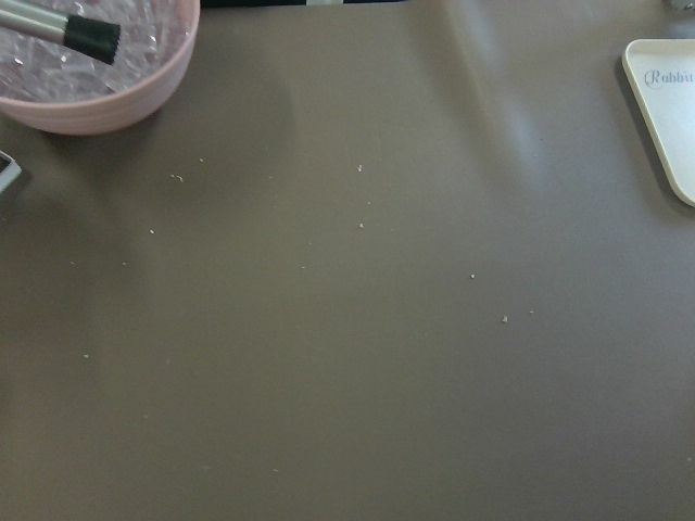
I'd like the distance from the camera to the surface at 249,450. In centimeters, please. The surface at 249,450 sits about 38.2 centimeters away.
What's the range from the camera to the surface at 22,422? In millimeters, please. Depth: 361 millimeters.
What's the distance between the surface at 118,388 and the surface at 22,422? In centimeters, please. My estimate is 6.8 centimeters.
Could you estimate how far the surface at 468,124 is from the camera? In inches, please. Close to 20.5 inches.
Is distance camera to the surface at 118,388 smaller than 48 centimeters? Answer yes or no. yes
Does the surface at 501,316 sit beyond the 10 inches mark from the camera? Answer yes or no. yes
